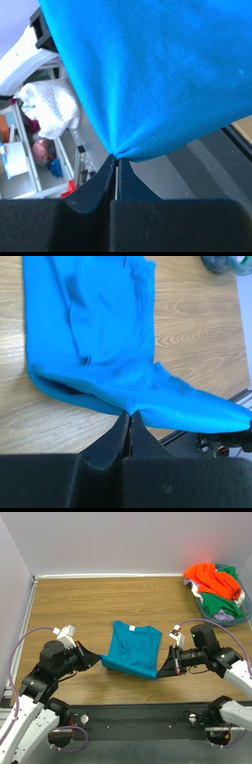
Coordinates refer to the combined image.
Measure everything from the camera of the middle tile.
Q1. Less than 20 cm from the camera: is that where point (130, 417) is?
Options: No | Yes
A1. Yes

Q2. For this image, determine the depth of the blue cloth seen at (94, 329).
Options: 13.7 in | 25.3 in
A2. 13.7 in

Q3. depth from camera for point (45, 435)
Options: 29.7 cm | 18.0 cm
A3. 29.7 cm

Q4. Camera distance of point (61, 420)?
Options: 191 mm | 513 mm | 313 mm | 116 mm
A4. 313 mm

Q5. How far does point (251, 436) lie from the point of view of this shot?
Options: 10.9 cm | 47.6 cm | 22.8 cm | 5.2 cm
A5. 47.6 cm

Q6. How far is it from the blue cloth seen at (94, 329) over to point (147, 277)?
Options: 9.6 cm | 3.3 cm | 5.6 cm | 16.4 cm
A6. 16.4 cm

